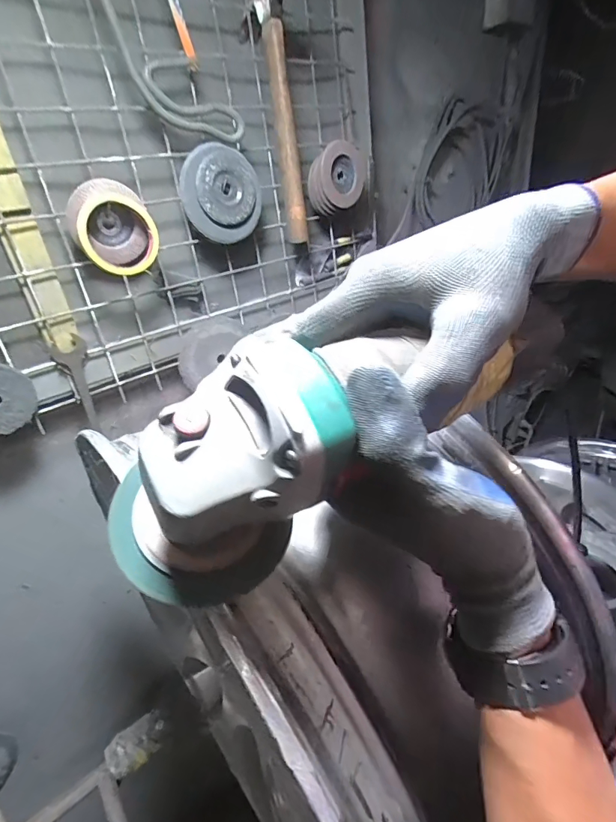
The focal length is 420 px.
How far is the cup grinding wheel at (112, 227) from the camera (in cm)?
53.6
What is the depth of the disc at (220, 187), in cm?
60.8
